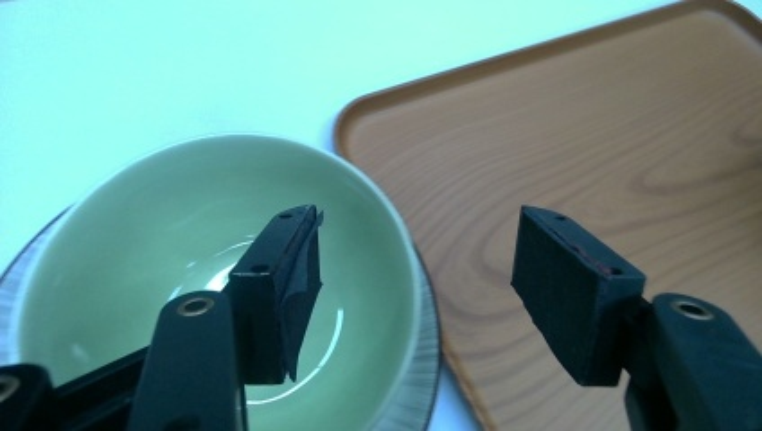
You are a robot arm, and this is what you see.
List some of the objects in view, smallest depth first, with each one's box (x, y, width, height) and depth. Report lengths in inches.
1. light green bowl: [16, 135, 406, 294], 6.3 in
2. brown wooden tray: [336, 2, 426, 429], 10.7 in

